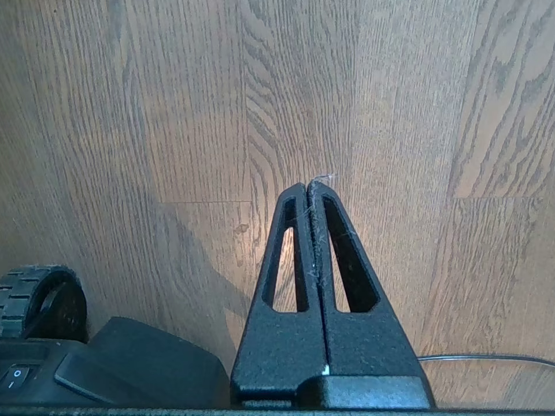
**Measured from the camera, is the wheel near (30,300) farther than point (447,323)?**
no

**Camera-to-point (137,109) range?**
0.440 m

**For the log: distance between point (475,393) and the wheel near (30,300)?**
0.666 m

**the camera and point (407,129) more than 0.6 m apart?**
no

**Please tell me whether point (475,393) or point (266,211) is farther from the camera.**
point (475,393)

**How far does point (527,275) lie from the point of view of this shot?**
0.514 m

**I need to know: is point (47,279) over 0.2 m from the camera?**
yes

